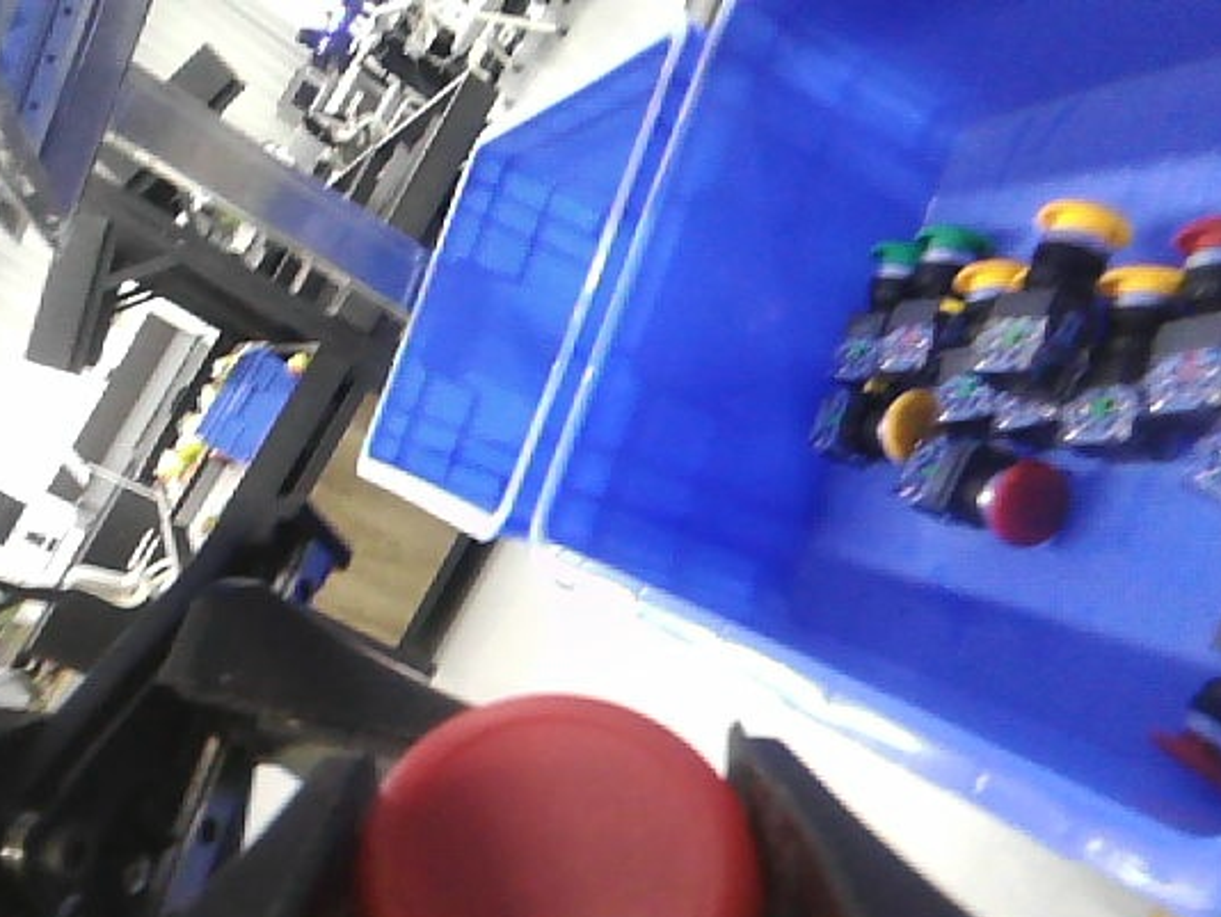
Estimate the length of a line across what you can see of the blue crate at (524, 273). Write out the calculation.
Actual size: about 32.5 cm
Edges: (436, 514), (594, 82)
Size in pixels = sqrt((594 - 436)^2 + (514 - 82)^2) = 460 px
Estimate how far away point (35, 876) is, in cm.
17.6
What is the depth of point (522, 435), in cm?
108.5
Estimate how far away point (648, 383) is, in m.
0.608
